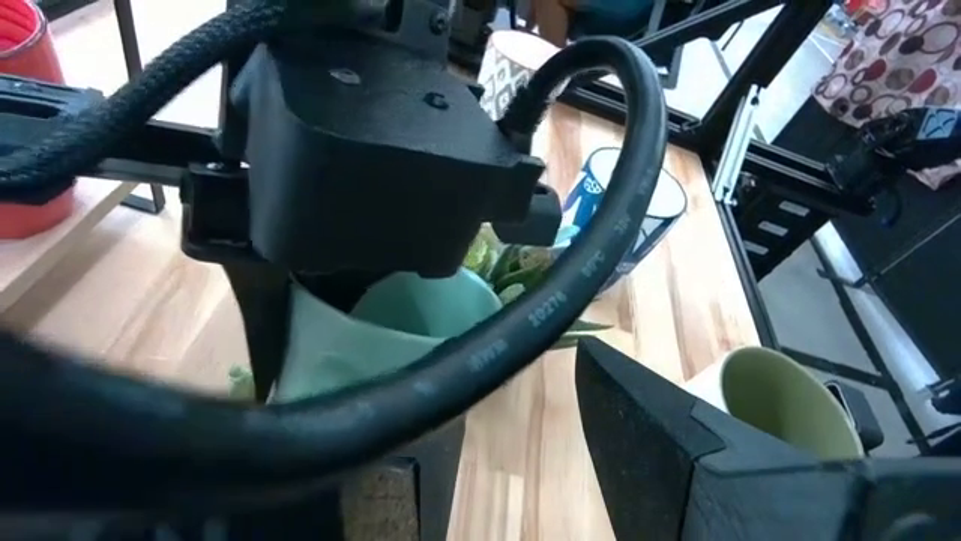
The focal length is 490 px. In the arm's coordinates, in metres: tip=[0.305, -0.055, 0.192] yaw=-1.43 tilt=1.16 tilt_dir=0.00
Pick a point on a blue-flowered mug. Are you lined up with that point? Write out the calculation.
Blue-flowered mug: pixel (668, 202)
Where the gripper would land, going straight down: below the image
Gap right in the image ≈ 0.163 m
Gap up in the image ≈ 0.235 m
Image right, in the arm's axes = (cos(yaw), sin(yaw)) = (cos(-1.43), sin(-1.43)) = (0.140, -0.990)
Image up, in the arm's axes = (-sin(yaw), cos(yaw)) = (0.990, 0.140)
Move = gap right × image right + gap up × image up = 0.163 × (0.140, -0.990) + 0.235 × (0.990, 0.140) = (0.255, -0.128) m
Target = tip + move = (0.305, -0.055) + (0.255, -0.128) = (0.560, -0.183) m
Length of the move = √(0.255² + (-0.128)²) = 0.285 m
Lined up (within 0.02 m)? 0.285 ≥ 0.02, so no
